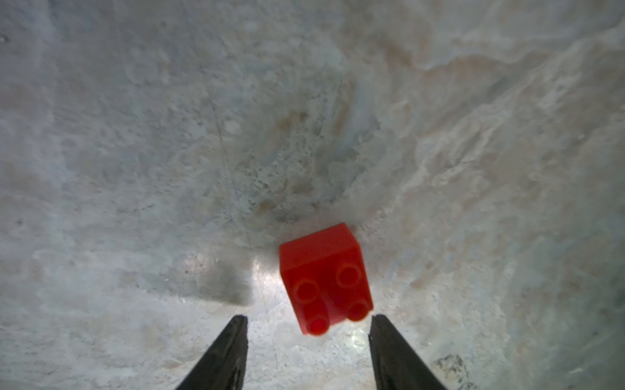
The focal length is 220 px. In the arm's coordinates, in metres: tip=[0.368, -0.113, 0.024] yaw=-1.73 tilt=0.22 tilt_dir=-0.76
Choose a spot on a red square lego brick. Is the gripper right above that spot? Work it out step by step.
Red square lego brick: at (325, 279)
Where the gripper would land: (308, 322)
Offset right in the image: about 0.005 m
Offset up in the image: about 0.024 m
Image right, in the arm's axes = (cos(yaw), sin(yaw)) = (cos(-1.73), sin(-1.73)) = (-0.159, -0.987)
Image up, in the arm's axes = (-sin(yaw), cos(yaw)) = (0.987, -0.159)
Move = offset right * image right + offset up * image up = 0.005 * (-0.159, -0.987) + 0.024 * (0.987, -0.159) = (0.023, -0.009) m
Target = tip + move = (0.368, -0.113) + (0.023, -0.009) = (0.391, -0.122) m
Distance to move = sqrt(0.023^2 + (-0.009)^2) = 0.025 m
Lined up (within 0.02 m)? 0.025 >= 0.02, so no
